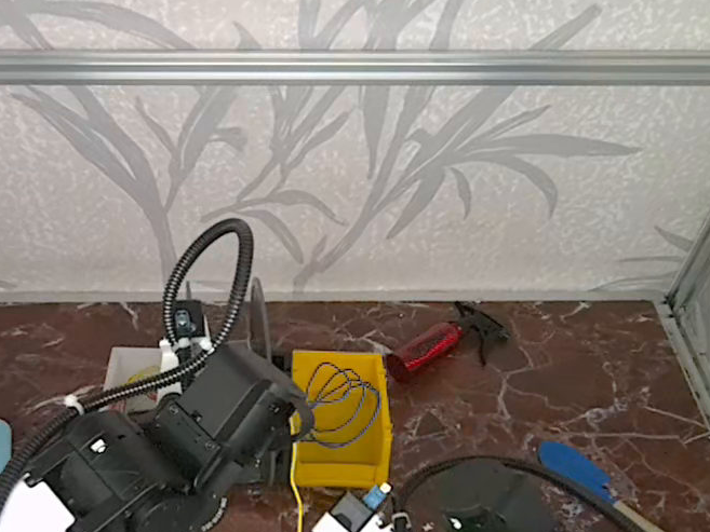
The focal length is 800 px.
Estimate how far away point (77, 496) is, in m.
0.450
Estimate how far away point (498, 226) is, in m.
1.191
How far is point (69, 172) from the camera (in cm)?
110.8
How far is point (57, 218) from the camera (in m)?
1.168
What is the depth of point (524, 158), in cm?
109.8
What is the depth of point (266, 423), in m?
0.521
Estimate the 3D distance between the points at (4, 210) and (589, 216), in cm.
85.5
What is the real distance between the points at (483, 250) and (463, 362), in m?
0.188
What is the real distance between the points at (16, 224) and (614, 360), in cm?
90.2
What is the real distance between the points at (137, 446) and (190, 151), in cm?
70.4
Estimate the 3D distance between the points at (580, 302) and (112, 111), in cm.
75.5
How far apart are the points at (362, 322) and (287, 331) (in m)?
0.117
